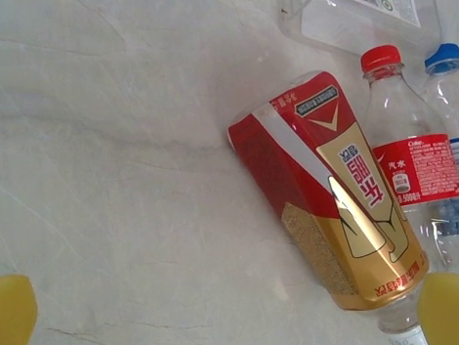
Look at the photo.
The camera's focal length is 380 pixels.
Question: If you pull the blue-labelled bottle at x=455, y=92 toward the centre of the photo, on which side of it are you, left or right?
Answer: left

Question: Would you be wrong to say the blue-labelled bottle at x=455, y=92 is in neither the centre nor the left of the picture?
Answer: no

